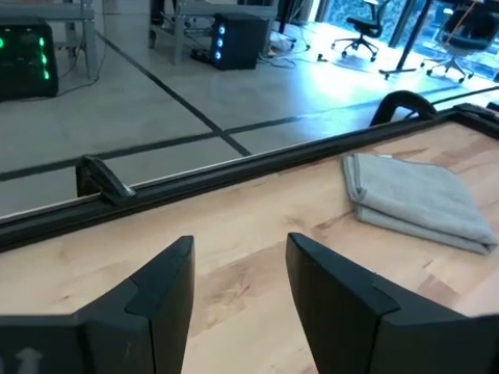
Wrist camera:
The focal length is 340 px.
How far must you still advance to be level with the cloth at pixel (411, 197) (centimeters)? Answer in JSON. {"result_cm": 27.0}
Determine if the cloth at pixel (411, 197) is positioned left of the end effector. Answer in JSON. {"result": false}
